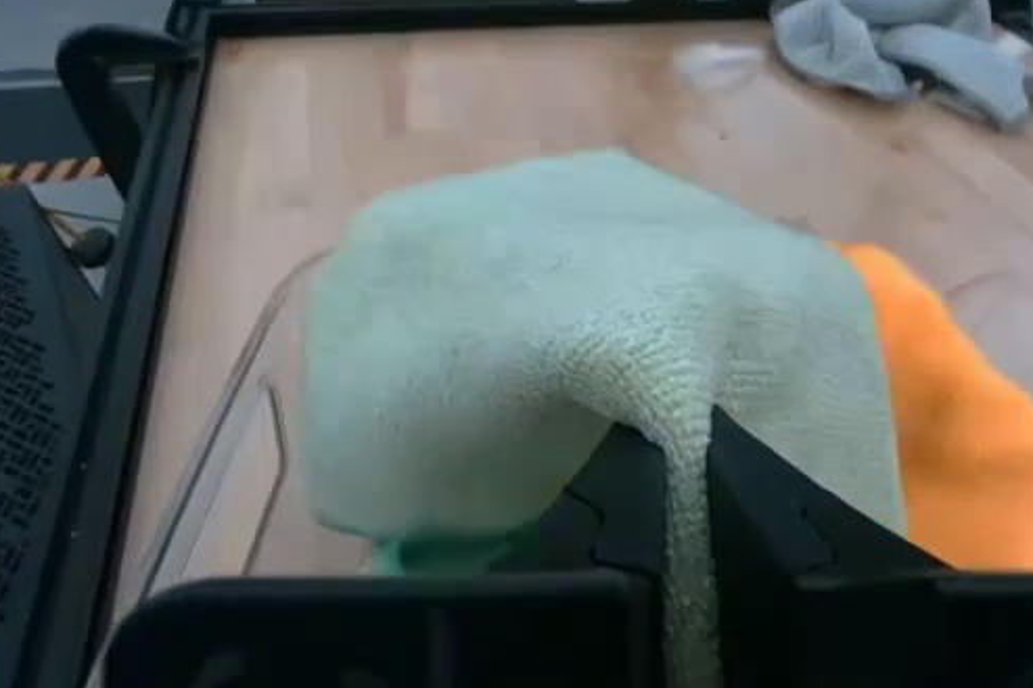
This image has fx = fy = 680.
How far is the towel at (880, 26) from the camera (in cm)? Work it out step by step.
Real size ≈ 20.0 cm
Edge pixels: (777, 2), (1017, 58)
Size in pixels = √((1017 − 777)² + (58 − 2)²) = 246 px
Distance = focal length × real size / size in pixels = 680 × 20.0 / 246 = 55.3 cm
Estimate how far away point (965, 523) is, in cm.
16.8
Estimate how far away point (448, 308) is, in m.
0.123
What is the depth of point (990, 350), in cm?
34.6
